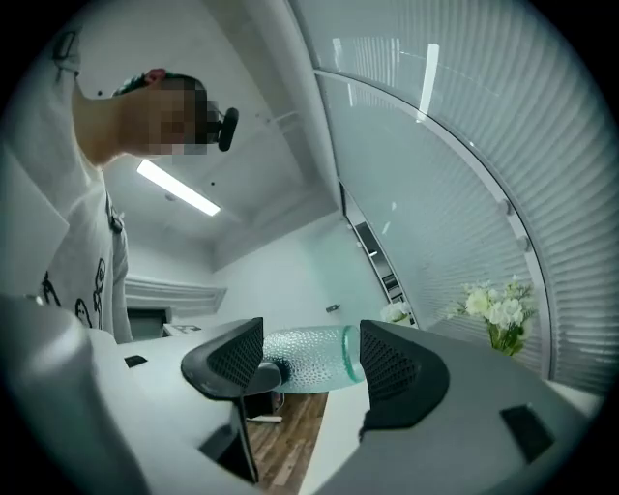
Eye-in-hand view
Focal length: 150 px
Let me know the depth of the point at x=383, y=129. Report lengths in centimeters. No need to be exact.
~48 centimeters
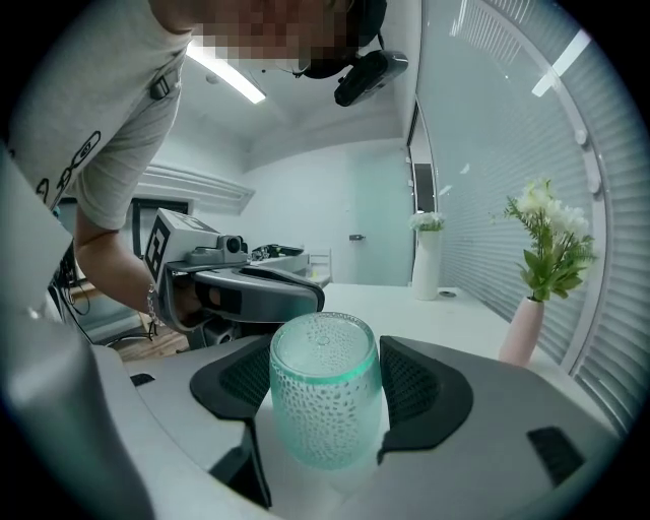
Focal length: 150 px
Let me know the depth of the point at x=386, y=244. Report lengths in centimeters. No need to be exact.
~205 centimeters
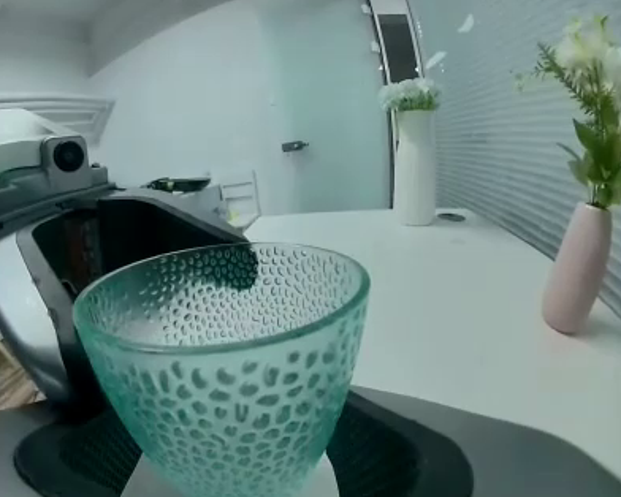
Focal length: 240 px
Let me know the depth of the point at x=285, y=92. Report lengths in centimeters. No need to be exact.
~188 centimeters
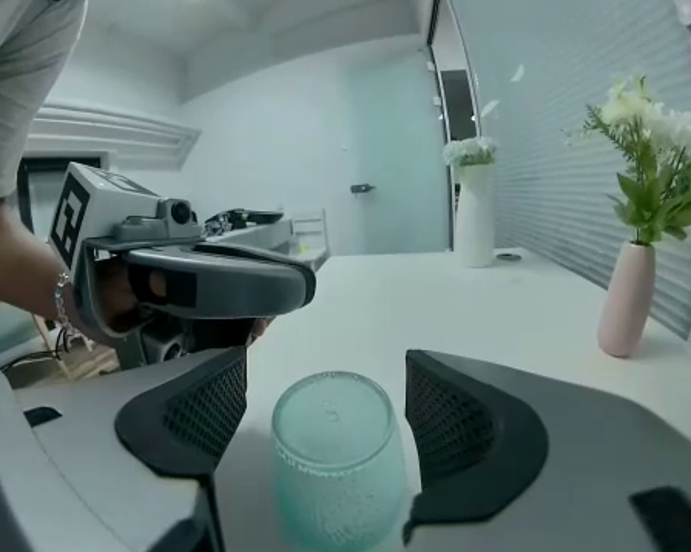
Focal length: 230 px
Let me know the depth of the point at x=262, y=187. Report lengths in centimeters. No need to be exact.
~229 centimeters
